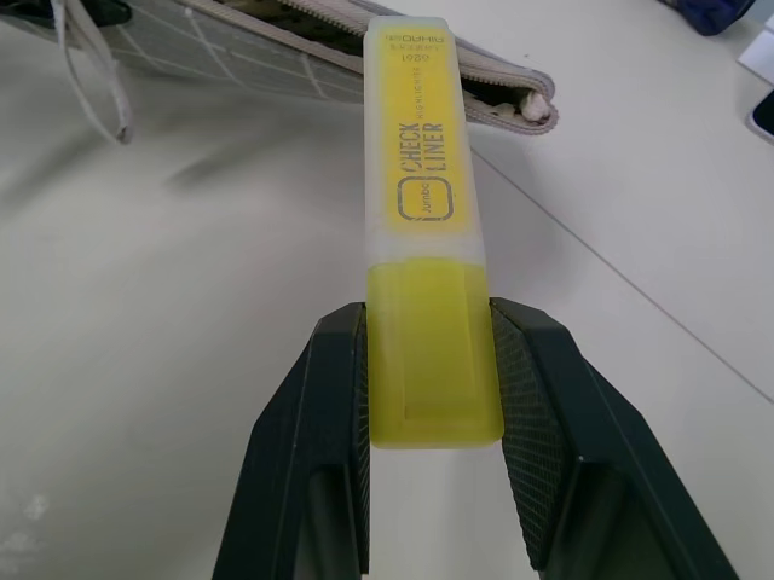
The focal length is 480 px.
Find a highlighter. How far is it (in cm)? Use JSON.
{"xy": [426, 228], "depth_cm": 10.1}
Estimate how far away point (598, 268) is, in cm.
26.7
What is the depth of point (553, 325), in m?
0.079
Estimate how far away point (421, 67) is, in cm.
12.6
